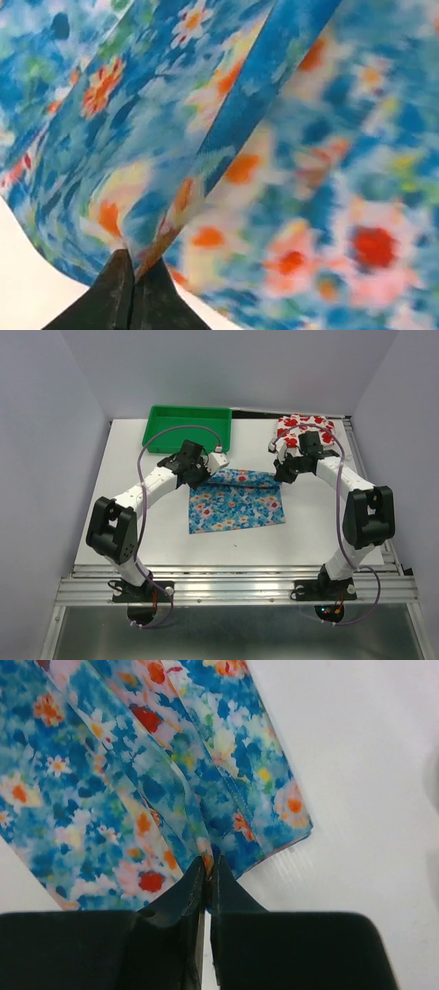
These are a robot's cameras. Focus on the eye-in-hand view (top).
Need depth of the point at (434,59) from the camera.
Maybe 8.3 inches.

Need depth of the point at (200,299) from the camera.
Maybe 9.5 inches.

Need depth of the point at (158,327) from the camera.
Maybe 3.3 inches.

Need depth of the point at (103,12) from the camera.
Maybe 8.8 inches.

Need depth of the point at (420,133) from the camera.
Maybe 8.5 inches.

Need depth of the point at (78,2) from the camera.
Maybe 8.9 inches.

